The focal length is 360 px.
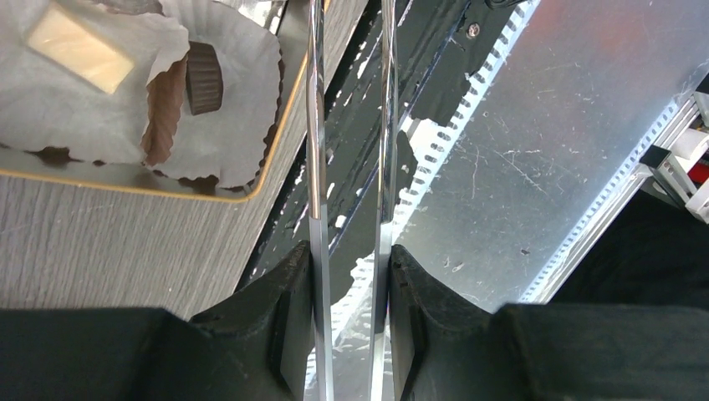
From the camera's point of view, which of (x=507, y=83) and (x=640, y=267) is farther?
(x=640, y=267)

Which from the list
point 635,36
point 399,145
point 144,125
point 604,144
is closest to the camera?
point 144,125

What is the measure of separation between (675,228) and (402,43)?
0.83 meters

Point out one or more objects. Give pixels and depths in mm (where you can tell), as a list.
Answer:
- chocolate (202, 79): 173 mm
- tweezers (314, 125)
- rail (575, 244): 574 mm
- white paper cups (252, 83): 194 mm

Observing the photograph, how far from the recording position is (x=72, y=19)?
0.15 meters

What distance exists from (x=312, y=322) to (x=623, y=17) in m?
0.41

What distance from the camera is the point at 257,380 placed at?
6.6 centimetres

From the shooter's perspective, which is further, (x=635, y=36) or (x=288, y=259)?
(x=635, y=36)

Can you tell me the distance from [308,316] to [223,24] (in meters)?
0.14

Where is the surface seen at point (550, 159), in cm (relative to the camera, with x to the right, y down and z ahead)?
(22.2, -4.9, 40.6)

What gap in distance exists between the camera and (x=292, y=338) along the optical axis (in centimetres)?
9.9

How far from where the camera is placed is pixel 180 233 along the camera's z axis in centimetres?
23.8

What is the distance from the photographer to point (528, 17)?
0.28 meters

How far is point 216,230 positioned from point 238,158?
0.244 feet

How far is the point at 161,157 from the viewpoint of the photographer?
0.591 feet

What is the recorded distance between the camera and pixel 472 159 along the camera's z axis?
1.115ft

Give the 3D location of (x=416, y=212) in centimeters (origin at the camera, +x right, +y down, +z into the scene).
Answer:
(5.8, 0.9, 33.9)

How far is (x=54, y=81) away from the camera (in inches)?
6.15
